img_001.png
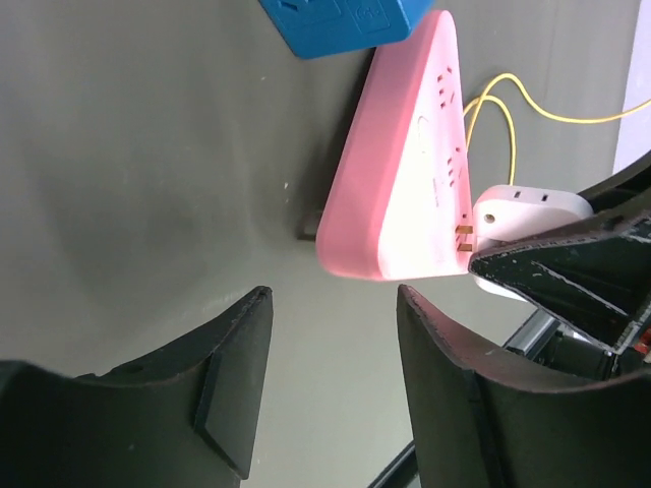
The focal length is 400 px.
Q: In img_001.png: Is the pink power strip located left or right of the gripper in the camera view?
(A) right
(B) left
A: (A)
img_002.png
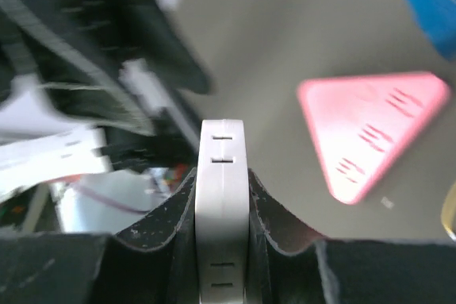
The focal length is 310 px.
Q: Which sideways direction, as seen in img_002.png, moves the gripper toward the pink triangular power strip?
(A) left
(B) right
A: (B)
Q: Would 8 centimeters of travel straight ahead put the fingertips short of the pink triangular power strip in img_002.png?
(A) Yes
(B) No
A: (A)
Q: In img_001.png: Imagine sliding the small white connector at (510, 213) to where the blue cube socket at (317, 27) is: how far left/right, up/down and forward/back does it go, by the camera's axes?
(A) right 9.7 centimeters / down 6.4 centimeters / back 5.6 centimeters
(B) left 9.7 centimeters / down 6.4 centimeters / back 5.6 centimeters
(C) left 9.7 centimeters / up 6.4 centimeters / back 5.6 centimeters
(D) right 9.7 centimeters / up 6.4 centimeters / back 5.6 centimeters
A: (C)
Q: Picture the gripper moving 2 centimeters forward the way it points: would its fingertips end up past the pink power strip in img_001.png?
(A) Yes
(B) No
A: (B)
